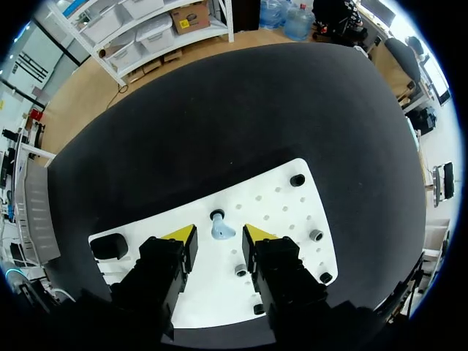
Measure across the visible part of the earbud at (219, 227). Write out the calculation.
Real size ~ 1.3 cm
Edges: (211, 234), (225, 223)
Size in pixels = sqrt((225 - 211)**2 + (234 - 223)**2) = 18 px
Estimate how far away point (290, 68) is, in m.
0.17
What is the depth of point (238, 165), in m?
0.15
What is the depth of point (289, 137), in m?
0.15
